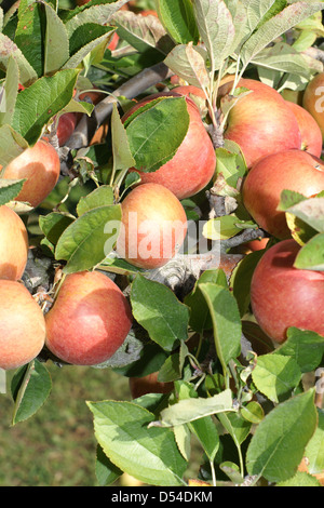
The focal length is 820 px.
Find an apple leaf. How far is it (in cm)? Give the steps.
Position in the image: (137, 443)
Edges: (88, 402), (183, 483)
Span in pixels = sqrt((183 - 88)^2 + (483 - 402)^2) = 125 px
Real span: about 8.1 cm
Depth = focal length * real span / span in pixels = 820 * 8.1 / 125 = 53.1 cm
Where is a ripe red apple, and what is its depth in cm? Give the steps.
Position in the image: (186, 156)
Edges: (173, 91), (190, 196)
Span in pixels = sqrt((190 - 173)^2 + (196 - 91)^2) = 106 px
Real span: about 7.6 cm
Depth = focal length * real span / span in pixels = 820 * 7.6 / 106 = 58.8 cm
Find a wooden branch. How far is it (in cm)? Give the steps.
Position in the image: (109, 101)
Edges: (67, 144), (164, 64)
Span in pixels = sqrt((164 - 67)^2 + (144 - 64)^2) = 126 px
Real span: about 10.4 cm
Depth = focal length * real span / span in pixels = 820 * 10.4 / 126 = 67.7 cm
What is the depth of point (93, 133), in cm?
68.5
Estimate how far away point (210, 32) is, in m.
0.571
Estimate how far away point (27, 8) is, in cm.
55.5
